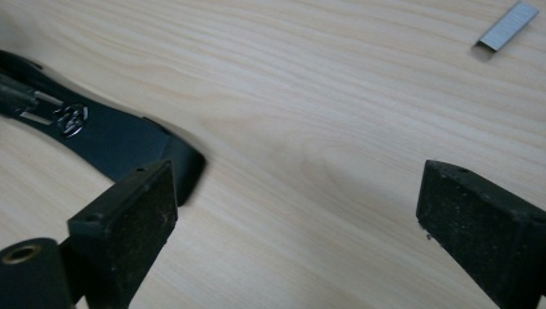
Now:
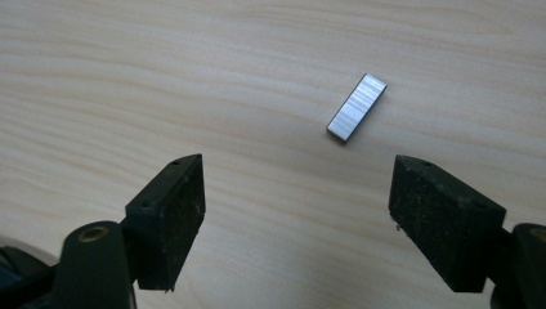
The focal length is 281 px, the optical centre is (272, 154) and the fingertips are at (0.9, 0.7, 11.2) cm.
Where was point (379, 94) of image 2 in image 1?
[526, 22]
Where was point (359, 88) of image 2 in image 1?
[508, 15]
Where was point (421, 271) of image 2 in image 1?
out of view
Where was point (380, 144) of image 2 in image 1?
[521, 63]
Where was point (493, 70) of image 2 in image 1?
out of view
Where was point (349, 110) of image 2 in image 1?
[496, 32]
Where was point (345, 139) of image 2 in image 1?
[495, 50]
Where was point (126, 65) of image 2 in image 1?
out of view
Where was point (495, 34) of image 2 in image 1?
out of view
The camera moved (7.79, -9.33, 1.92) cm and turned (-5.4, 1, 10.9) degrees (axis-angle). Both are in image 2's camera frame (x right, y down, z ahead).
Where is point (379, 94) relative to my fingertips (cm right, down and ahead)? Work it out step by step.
Match in image 1: (526, 22)
Lens distortion: small
Without the rotation = (526, 22) rotated by (5.4, -1, -10.9) degrees = (499, -58)
Parallax in y = -58 - 94 = -152 px
Pixels from centre = -58 - 154 = -212 px
Depth = (focal length × move down - pixels from centre × move ahead) / parallax = (281 × (-9.33) - (-212) × 1.92) / (-152) = (-2621.73 - (-407.04)) / (-152) = -2214.69 / (-152) = 14.6 cm
Right of the camera = (x - centre x) × depth / focal length = (379 - 272) × 14.6 / 281 = 5.6 cm
Down from the camera = (y - centre y) × depth / focal length = (94 - 154) × 14.6 / 281 = -3.1 cm
Offset = (right, down, depth) - fingertips = (5.6, -3.1, 14.6) - (0.9, 0.7, 11.2) = (4.7, -3.8, 3.4) cm
Between the fingers? no
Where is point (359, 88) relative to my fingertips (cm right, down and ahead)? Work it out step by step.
Match in image 1: (508, 15)
Lens distortion: small
Without the rotation = (508, 15) rotated by (5.4, -1, -10.9) degrees = (479, -62)
Parallax in y = -62 - 88 = -150 px
Pixels from centre = -62 - 154 = -216 px
Depth = (focal length × move down - pixels from centre × move ahead) / parallax = (281 × (-9.33) - (-216) × 1.92) / (-150) = (-2621.73 - (-414.72)) / (-150) = -2207.01 / (-150) = 14.7 cm
Right of the camera = (x - centre x) × depth / focal length = (359 - 272) × 14.7 / 281 = 4.6 cm
Down from the camera = (y - centre y) × depth / focal length = (88 - 154) × 14.7 / 281 = -3.5 cm
Offset = (right, down, depth) - fingertips = (4.6, -3.5, 14.7) - (0.9, 0.7, 11.2) = (3.7, -4.2, 3.5) cm
Between the fingers? no
